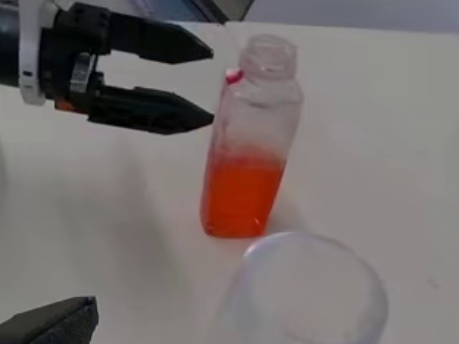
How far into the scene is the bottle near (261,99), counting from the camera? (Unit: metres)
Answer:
About 0.378 m.
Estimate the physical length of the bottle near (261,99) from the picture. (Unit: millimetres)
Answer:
About 161 mm.
